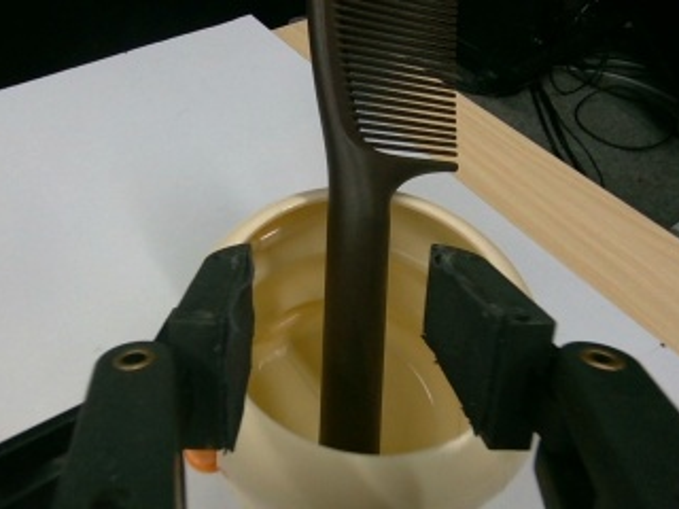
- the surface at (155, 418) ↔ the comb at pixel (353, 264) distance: 5.8 cm
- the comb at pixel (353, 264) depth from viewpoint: 10.4 cm
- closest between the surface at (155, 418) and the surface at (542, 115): the surface at (155, 418)
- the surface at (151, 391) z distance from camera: 5.9 cm
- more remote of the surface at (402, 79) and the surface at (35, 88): the surface at (35, 88)
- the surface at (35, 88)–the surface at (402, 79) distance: 34.0 cm
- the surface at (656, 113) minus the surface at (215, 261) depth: 138.5 cm
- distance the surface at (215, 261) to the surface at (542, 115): 155.7 cm
